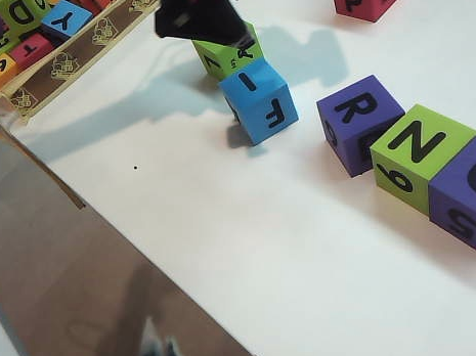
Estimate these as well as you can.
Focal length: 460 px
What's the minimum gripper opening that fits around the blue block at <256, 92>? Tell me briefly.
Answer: Maybe 2.0 inches.
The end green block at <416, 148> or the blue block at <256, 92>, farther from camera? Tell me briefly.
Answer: the blue block
